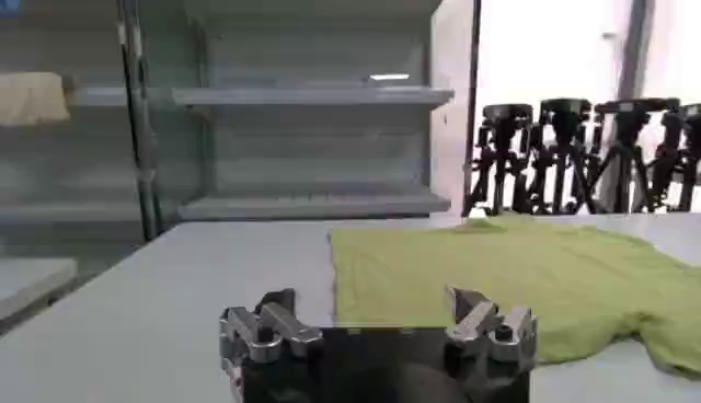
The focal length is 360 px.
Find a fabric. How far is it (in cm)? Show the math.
Position in the image: (33, 99)
Edges: (34, 72), (34, 124)
Size in the image = 124 − 72 = 52 px
Real size ≈ 15.2 cm
Distance = focal length × real size / size in the image = 360 × 15.2 / 52 = 105.2 cm
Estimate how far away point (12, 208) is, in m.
1.188
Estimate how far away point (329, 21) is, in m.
1.439
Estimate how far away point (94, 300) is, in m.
0.424
